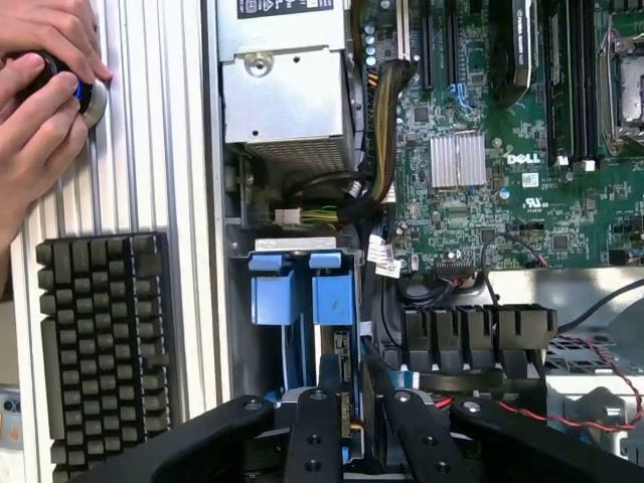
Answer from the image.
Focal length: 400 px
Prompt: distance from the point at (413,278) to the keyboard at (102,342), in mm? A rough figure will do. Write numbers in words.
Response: two hundred ninety-three millimetres

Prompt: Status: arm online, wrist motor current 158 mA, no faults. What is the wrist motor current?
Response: 158 mA

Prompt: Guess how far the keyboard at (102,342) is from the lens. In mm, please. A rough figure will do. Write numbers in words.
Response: three hundred sixty-seven millimetres

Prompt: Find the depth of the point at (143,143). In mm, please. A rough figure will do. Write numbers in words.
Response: three hundred ninety-seven millimetres

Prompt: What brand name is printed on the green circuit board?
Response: DELL

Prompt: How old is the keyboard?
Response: Can't tell from the photo

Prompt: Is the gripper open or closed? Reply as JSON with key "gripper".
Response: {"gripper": "open"}

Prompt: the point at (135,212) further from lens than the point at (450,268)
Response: yes

